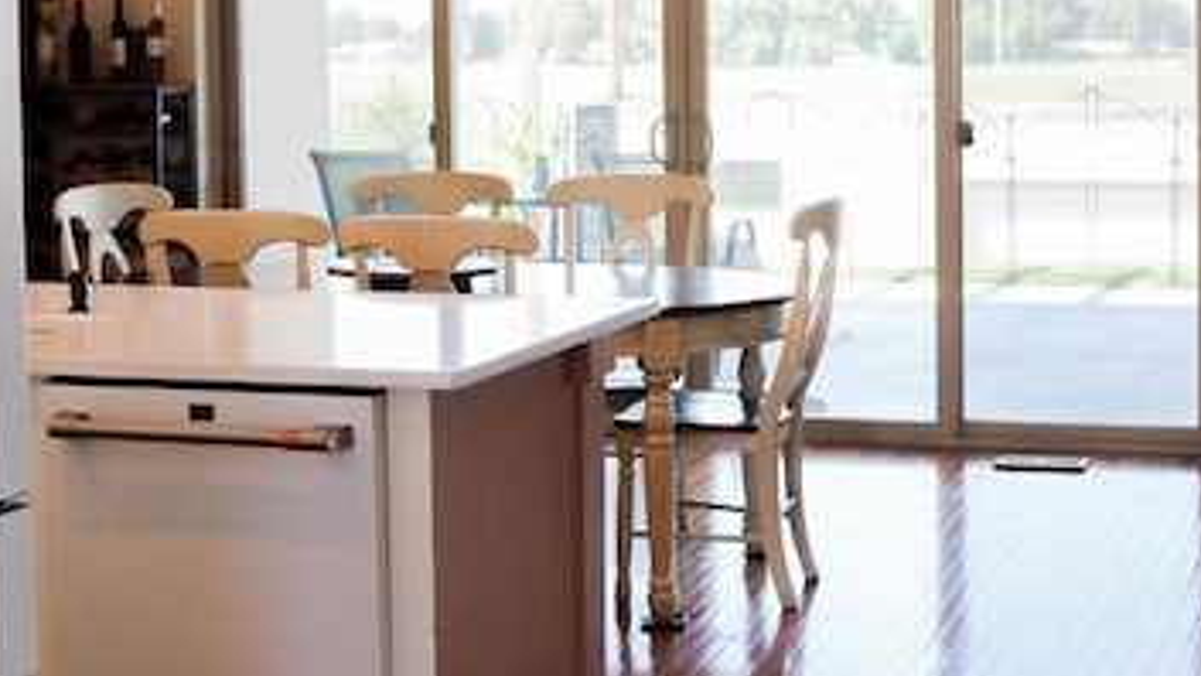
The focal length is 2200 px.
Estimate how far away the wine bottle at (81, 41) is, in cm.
780.5
